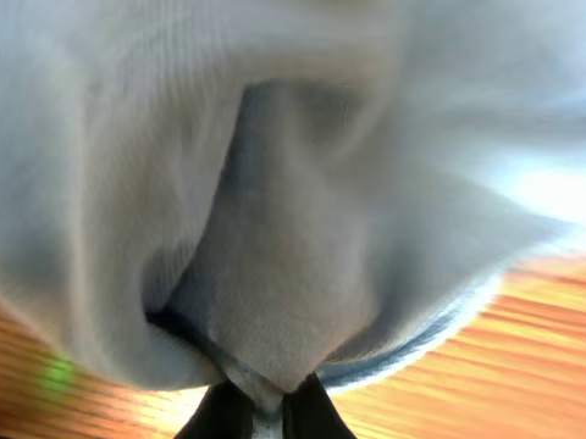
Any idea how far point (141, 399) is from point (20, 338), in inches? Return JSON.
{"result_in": 1.9}
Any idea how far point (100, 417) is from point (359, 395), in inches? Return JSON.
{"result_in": 4.0}
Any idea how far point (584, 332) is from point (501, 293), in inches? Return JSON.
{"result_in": 1.2}
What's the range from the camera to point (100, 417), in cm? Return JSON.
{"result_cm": 15.3}
